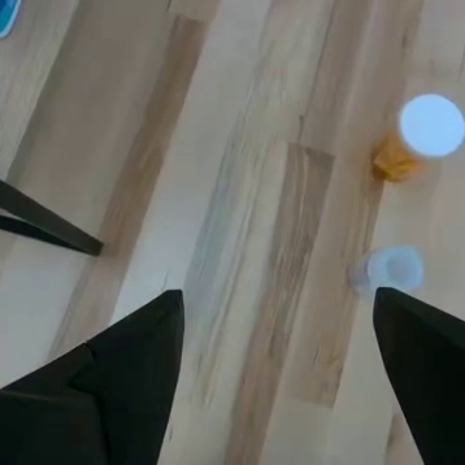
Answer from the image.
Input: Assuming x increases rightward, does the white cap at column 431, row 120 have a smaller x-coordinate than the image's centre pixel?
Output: no
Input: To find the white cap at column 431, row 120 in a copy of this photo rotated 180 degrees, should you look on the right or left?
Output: left
